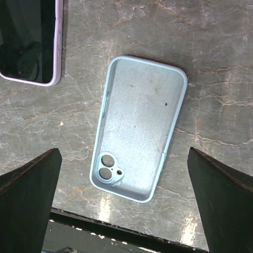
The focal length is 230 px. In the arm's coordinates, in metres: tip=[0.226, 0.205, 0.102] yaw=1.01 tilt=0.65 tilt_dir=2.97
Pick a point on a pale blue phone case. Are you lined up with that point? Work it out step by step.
Pale blue phone case: pixel (138, 127)
Going straight down, the gripper lands at: (149, 119)
Error right in the picture ≈ -0.010 m
Error up in the picture ≈ -0.009 m
Picture right, in the arm's axes = (cos(yaw), sin(yaw)) = (cos(1.01), sin(1.01)) = (0.532, 0.847)
Picture up, in the arm's axes = (-sin(yaw), cos(yaw)) = (-0.847, 0.532)
Move = error right × picture right + error up × picture up = -0.010 × (0.532, 0.847) + (-0.009) × (-0.847, 0.532) = (0.002, -0.013) m
New position = tip + move = (0.226, 0.205) + (0.002, -0.013) = (0.228, 0.192) m
Distance to move = √(0.002² + (-0.013)²) = 0.013 m
Lined up (within 0.02 m)? 0.013 < 0.02, so yes
